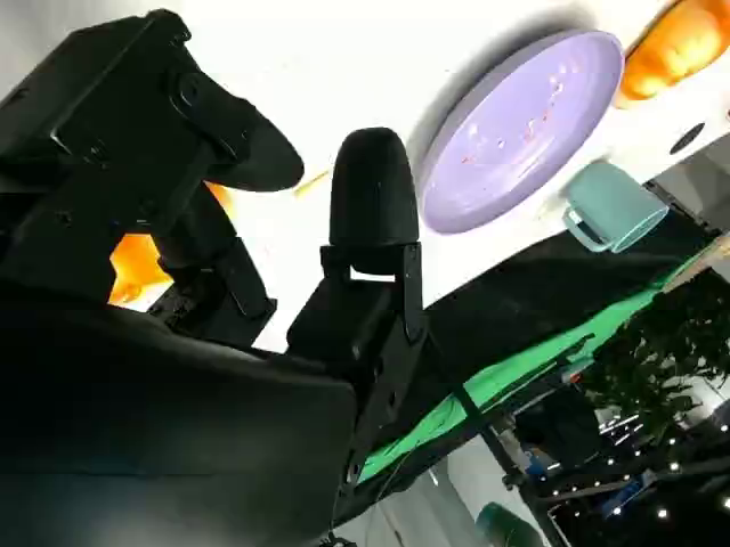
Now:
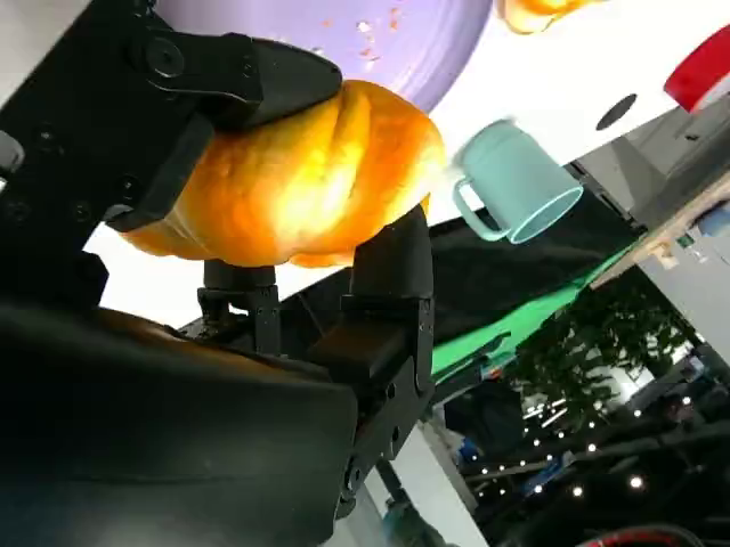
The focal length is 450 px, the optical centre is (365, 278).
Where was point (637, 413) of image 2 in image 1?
[723, 427]
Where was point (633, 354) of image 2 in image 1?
[714, 362]
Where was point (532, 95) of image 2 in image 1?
[621, 140]
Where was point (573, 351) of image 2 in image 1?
[646, 360]
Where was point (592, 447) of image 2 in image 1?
[674, 465]
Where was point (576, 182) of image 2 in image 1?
[658, 200]
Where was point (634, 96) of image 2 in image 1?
[702, 124]
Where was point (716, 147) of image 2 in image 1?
out of view
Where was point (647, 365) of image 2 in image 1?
[729, 373]
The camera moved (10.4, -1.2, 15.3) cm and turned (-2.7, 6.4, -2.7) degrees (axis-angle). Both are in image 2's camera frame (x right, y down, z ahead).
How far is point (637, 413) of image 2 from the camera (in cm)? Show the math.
In image 1: (723, 427)
Lens distortion: small
With the camera's turn undone = (723, 427) rotated by (2.7, -6.4, 2.7) degrees = (637, 408)
Parallax in y = 408 − 413 = -5 px, too small to triangulate
Depth by eye ≈ 395.0 cm
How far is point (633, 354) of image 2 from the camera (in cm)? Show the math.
In image 1: (714, 362)
Lens distortion: small
With the camera's turn undone = (714, 362) rotated by (2.7, -6.4, 2.7) degrees = (634, 349)
Parallax in y = 349 − 354 = -5 px, too small to triangulate
Depth by eye ≈ 357.3 cm
